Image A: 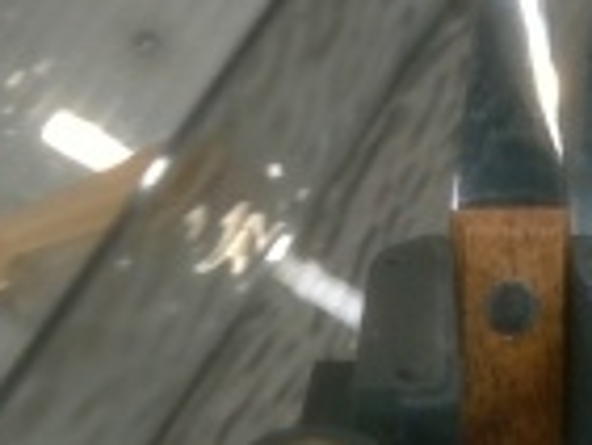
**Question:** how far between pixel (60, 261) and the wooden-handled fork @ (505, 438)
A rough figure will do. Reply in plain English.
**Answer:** Somewhere around 0.21m.

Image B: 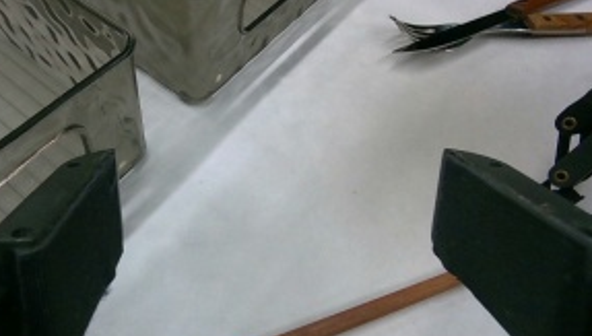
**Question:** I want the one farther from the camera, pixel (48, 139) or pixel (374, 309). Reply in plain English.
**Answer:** Probably pixel (374, 309).

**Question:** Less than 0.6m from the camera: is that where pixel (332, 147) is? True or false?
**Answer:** true

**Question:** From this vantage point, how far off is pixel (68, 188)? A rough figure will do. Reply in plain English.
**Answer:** It's roughly 0.08m from the lens.

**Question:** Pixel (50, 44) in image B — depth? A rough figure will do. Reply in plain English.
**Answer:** 0.21m.

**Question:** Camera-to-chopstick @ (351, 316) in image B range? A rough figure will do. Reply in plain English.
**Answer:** About 0.20m.

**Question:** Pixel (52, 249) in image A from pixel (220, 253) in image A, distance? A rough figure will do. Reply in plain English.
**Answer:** Close to 0.07m.

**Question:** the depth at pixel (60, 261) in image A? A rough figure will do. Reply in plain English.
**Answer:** About 0.28m from the camera.

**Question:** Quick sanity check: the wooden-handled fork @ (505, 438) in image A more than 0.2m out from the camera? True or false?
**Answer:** false

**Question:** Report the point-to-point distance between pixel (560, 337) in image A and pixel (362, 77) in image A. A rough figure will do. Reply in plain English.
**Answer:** The distance is about 0.19m.

